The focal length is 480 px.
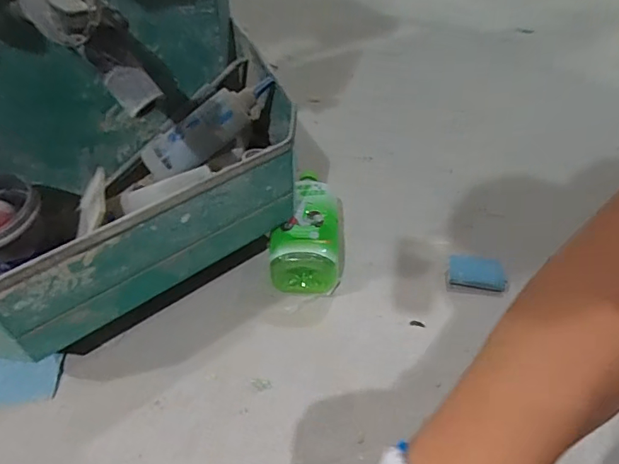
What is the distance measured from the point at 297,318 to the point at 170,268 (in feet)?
0.572

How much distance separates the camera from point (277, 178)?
56.9 centimetres

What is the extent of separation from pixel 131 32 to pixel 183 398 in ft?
1.309

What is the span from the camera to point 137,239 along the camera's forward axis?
1.593 ft

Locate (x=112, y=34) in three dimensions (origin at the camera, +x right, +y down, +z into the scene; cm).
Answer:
(-14.8, -14.8, 35.8)

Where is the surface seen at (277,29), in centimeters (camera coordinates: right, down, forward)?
(-7.7, -49.2, 116.0)

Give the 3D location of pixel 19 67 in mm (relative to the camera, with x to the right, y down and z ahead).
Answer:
(-273, -155, 449)

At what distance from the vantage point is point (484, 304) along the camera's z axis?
2.128 feet

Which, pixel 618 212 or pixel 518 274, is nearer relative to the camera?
pixel 618 212

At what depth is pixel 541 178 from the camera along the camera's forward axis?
83.9 centimetres

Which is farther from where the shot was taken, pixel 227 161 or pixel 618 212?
pixel 227 161

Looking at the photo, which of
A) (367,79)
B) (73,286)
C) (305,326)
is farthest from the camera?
(367,79)

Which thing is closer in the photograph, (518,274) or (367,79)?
(518,274)

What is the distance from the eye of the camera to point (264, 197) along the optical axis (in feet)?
1.885

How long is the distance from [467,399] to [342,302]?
1.276 feet

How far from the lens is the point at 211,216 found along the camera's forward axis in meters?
0.535

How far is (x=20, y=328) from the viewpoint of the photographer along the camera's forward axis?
0.456 m

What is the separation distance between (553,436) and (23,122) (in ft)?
1.717

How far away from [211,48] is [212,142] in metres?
0.109

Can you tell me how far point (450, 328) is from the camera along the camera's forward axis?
61.8 cm

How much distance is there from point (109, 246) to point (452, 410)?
0.357 m

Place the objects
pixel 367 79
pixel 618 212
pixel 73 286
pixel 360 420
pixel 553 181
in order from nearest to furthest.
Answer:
1. pixel 618 212
2. pixel 73 286
3. pixel 360 420
4. pixel 553 181
5. pixel 367 79

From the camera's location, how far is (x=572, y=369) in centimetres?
23.5
